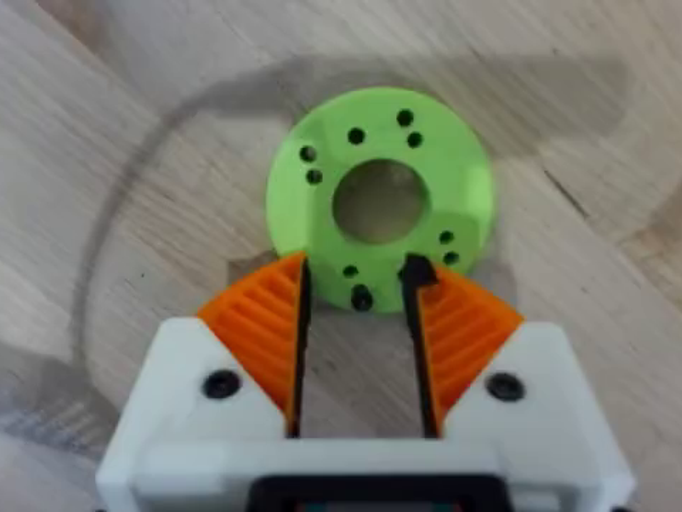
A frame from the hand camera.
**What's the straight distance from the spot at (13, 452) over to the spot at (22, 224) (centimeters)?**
~10.8 centimeters

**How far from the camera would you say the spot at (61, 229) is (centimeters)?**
Somewhere near 21.5 centimeters.

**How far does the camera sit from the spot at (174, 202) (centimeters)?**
The depth is 21.4 centimeters.

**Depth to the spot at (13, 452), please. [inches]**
The depth is 9.5 inches.

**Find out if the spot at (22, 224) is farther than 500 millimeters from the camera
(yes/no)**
no

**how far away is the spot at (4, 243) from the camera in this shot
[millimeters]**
Roughly 216 millimeters from the viewpoint.

